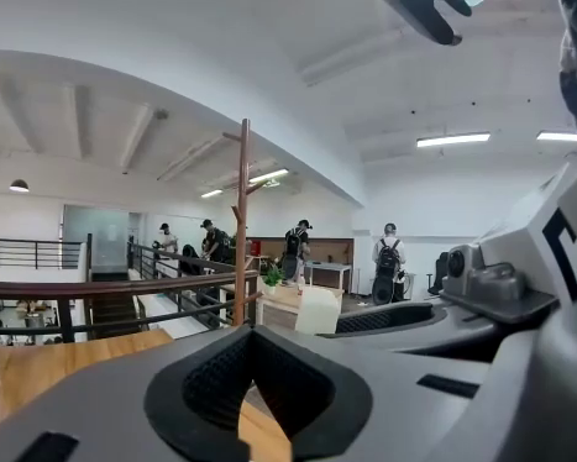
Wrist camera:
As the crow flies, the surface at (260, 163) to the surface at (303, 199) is 1.56 meters.
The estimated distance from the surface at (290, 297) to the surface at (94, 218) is 5.48 meters.
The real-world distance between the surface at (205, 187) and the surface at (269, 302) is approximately 5.30 meters.
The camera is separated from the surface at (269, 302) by 1.59 meters.
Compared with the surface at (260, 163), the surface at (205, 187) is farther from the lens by 1.34 meters.
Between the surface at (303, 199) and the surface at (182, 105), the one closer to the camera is the surface at (182, 105).
